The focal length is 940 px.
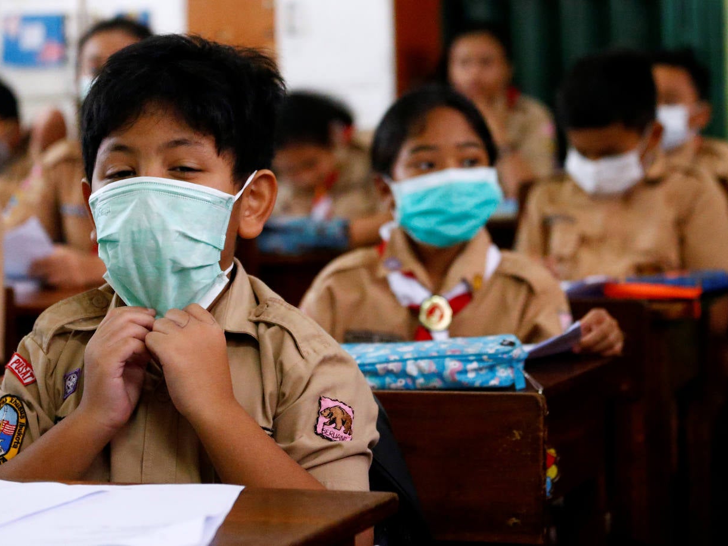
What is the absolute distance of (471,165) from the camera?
2.13 m

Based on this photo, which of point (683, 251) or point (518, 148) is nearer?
point (683, 251)

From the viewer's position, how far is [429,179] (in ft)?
6.92

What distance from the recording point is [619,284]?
2.27 m

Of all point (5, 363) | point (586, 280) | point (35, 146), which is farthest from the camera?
point (35, 146)

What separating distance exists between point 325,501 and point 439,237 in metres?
1.36

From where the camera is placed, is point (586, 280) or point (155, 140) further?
point (586, 280)

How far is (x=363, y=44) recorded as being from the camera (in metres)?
5.76

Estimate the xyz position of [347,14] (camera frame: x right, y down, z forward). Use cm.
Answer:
(-10, -160, 578)

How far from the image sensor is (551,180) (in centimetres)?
323

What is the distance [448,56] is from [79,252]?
2.48 meters

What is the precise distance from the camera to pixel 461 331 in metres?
1.97

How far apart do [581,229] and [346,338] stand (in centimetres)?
135

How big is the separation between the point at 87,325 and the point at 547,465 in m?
0.72

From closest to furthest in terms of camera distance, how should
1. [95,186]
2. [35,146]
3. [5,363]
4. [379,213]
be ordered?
[95,186] < [5,363] < [379,213] < [35,146]

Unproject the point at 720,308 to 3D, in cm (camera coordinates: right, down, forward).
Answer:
(107, 11, 280)

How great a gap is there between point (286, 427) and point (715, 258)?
2135 mm

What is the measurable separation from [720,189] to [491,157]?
1.25 metres

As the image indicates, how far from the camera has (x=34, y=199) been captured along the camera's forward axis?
331 centimetres

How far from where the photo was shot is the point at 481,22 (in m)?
4.82

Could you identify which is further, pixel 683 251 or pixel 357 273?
pixel 683 251

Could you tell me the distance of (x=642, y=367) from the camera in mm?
2064

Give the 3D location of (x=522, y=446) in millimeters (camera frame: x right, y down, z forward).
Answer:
(226, 248, 1337)
